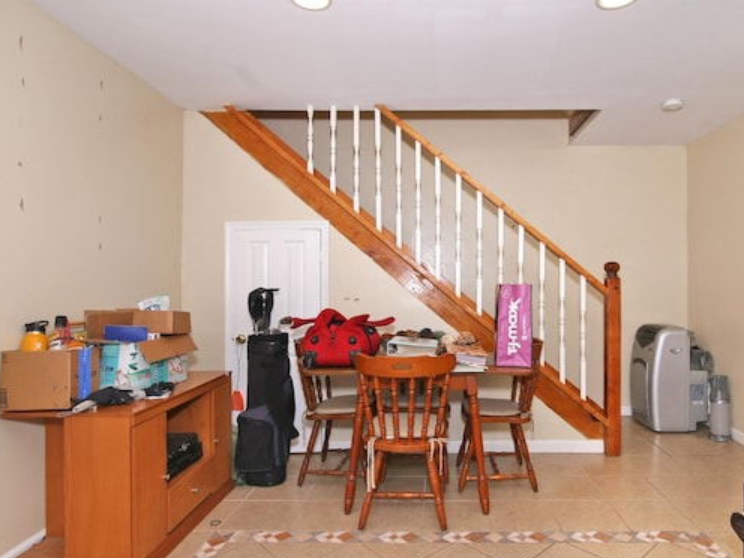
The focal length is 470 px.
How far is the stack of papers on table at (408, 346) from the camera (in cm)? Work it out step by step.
Edge pixels: (385, 344), (438, 348)
Real size ≈ 31.6 cm
Size in pixels = sqrt((438 - 385)^2 + (348 - 344)^2) = 53 px
Depth = focal length * real size / size in pixels = 470 * 31.6 / 53 = 280.2 cm
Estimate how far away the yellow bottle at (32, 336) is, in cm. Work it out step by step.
Edge pixels: (34, 321), (34, 351)
Real size ≈ 13.5 cm
Size in pixels = 351 - 321 = 30 px
Depth = focal length * real size / size in pixels = 470 * 13.5 / 30 = 211.5 cm
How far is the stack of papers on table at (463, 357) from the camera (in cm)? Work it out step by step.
Edge pixels: (445, 349), (487, 355)
Real size ≈ 25.0 cm
Size in pixels = sqrt((487 - 445)^2 + (355 - 349)^2) = 42 px
Depth = focal length * real size / size in pixels = 470 * 25.0 / 42 = 279.8 cm
